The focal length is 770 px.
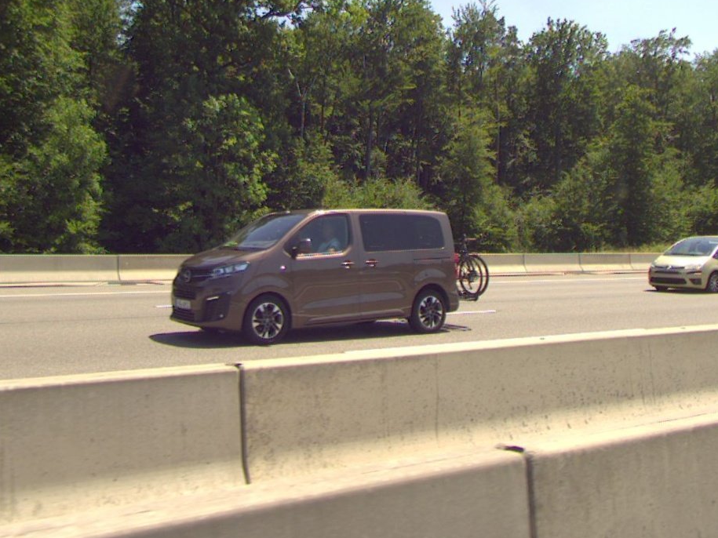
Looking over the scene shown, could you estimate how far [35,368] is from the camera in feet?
25.3

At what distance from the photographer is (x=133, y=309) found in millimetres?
13679

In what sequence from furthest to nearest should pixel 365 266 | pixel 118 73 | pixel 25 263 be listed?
pixel 118 73 > pixel 25 263 > pixel 365 266

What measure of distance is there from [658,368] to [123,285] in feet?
52.2

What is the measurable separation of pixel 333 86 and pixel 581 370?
72321 mm

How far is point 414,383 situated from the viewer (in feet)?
14.8

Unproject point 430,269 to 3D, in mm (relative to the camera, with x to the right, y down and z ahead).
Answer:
(1083, 2, 12261)

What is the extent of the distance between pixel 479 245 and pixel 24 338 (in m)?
7.18

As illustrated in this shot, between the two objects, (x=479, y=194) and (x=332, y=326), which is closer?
(x=332, y=326)

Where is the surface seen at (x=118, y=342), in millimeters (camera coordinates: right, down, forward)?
(-3104, 910, 9783)

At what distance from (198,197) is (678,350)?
40.2 m

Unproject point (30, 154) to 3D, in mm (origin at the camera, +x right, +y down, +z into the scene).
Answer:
(-19223, -6442, 43354)

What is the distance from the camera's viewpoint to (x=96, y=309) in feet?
45.1

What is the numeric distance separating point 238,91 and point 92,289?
116ft

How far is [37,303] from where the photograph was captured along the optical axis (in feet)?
47.5

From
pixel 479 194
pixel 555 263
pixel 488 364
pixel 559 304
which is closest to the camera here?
pixel 488 364

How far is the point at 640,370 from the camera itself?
567 centimetres

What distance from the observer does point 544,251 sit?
14.3m

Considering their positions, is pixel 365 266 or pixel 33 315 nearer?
pixel 365 266

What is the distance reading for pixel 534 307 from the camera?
1566cm

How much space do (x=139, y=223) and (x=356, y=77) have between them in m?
32.7

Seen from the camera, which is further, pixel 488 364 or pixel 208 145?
pixel 208 145

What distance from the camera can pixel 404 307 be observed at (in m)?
12.1
